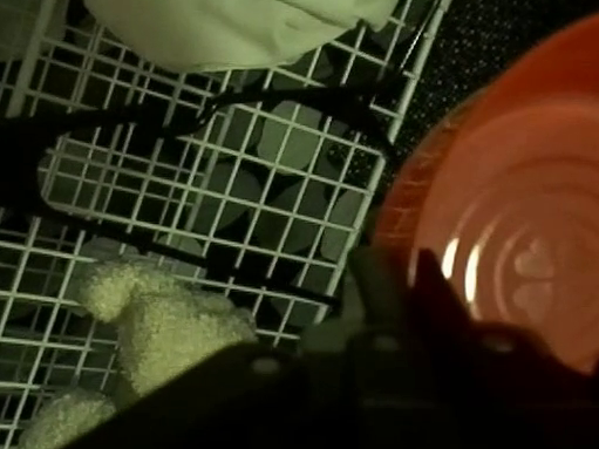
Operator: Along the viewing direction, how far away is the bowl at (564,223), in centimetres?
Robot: 21 centimetres
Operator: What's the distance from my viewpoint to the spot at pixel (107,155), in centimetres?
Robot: 45 centimetres
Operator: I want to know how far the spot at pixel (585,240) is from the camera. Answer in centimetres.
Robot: 21 centimetres
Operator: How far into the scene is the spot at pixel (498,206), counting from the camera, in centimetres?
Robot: 21 centimetres
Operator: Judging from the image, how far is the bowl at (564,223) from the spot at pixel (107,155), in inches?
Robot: 11 inches
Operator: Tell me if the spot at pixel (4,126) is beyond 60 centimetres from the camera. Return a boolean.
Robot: False
